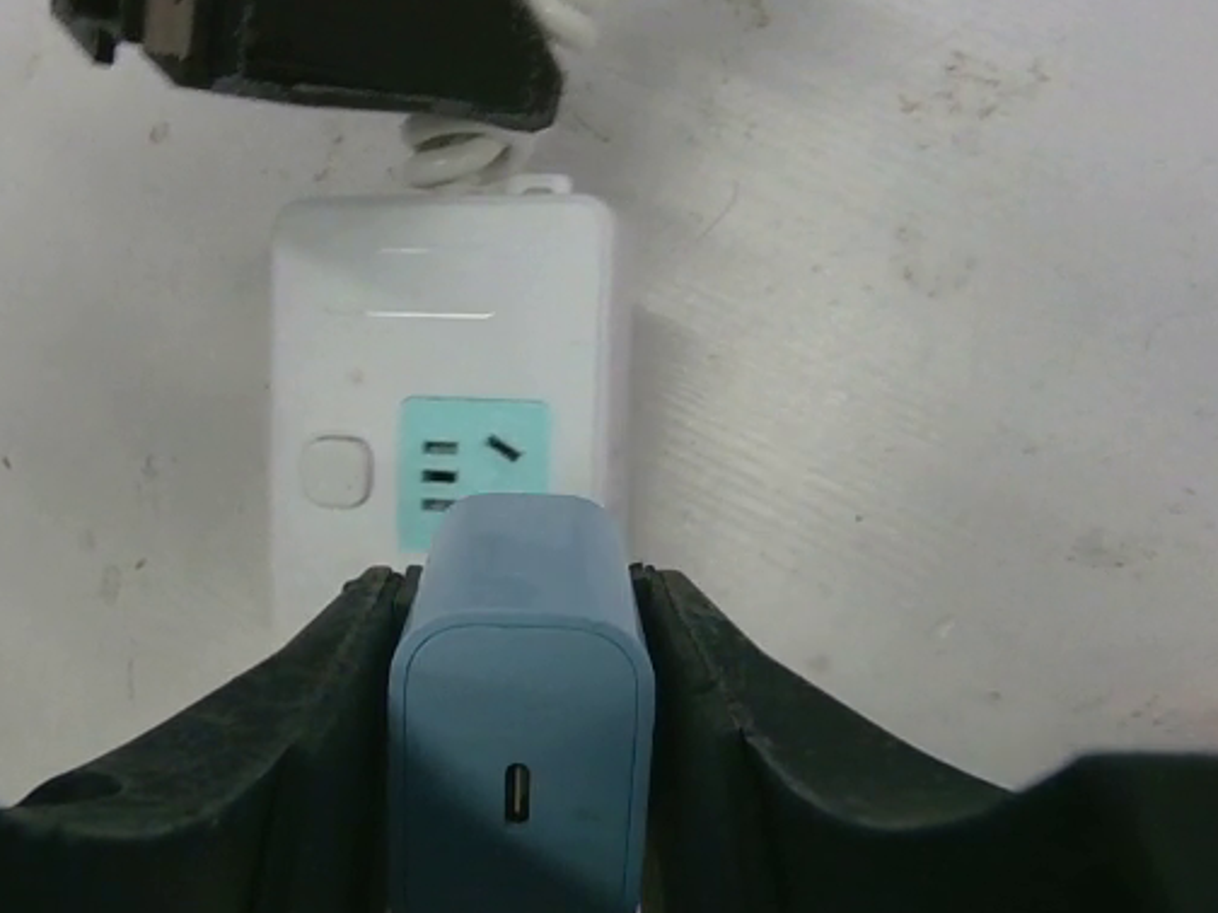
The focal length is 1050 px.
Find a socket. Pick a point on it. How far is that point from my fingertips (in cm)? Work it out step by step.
Where the fingertips would meet: pixel (517, 583), depth ~ 14.9 cm
Socket: pixel (472, 443), depth ~ 22.2 cm
Ahead = object depth - fingertip depth = 22.2 - 14.9 = 7.3 cm
Right of the fingertips ~ -1.1 cm
Down from the fingertips ~ -2.1 cm
Straight-line distance = sqrt(ahead**2 + right**2 + down**2) = sqrt(7.3**2 + (-1.1)**2 + (-2.1)**2) = 7.7 cm
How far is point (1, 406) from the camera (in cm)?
33.9
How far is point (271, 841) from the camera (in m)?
0.07
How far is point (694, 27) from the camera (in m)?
0.30
